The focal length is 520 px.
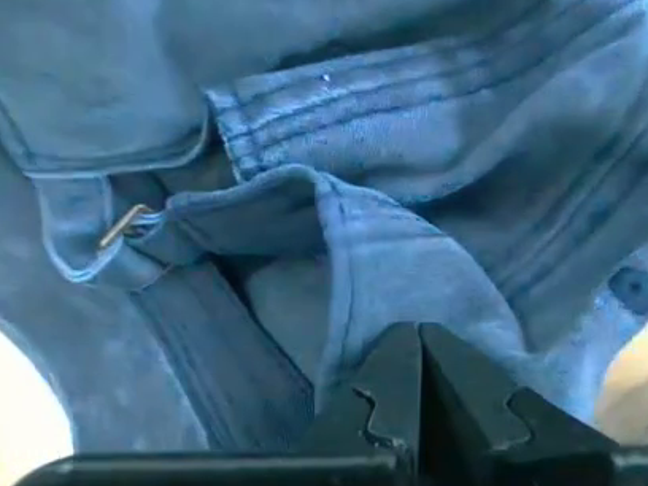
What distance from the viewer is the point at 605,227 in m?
0.12

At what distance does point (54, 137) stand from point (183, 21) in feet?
0.14

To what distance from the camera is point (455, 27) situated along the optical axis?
12.4 cm

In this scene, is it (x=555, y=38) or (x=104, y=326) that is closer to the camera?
(x=555, y=38)

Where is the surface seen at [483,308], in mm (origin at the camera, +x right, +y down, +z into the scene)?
(34, 14, 107)

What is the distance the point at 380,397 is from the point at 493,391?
0.02 metres

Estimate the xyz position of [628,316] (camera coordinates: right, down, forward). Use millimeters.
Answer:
(70, 17, 112)

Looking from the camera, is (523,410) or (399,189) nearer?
(523,410)

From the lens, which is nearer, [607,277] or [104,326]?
[607,277]

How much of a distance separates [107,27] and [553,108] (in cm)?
10.5

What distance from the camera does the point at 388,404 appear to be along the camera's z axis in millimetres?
68

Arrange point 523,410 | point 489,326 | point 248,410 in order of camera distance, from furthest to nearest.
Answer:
point 248,410, point 489,326, point 523,410

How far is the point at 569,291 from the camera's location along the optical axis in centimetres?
11.6

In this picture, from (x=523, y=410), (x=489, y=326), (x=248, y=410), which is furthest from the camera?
(x=248, y=410)

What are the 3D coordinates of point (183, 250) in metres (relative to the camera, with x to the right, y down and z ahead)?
(-0.035, 0.002, 0.135)

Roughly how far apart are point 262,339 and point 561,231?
0.08 m

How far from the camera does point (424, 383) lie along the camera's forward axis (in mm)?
86

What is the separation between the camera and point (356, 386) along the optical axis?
7.4 cm

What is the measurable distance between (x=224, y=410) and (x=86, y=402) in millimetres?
42

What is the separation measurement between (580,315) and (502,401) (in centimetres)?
5.5

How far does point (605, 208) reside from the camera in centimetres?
11.8

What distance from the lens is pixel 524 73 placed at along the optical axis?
0.12 meters

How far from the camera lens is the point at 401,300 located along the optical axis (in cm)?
10.3
